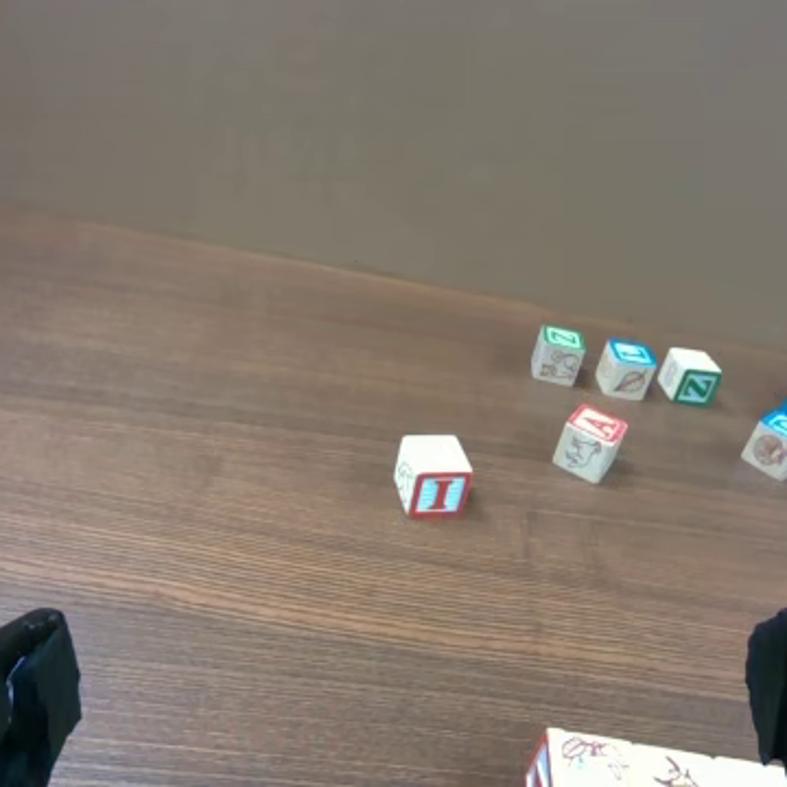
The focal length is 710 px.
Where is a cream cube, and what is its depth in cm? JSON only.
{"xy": [591, 438], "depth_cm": 40.7}
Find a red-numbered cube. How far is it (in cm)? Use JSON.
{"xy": [431, 466], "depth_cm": 35.1}
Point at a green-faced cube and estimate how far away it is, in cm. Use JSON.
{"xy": [689, 379], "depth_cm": 51.3}
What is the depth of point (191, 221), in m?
0.603
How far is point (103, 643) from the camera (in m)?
0.267
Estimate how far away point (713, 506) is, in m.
0.420
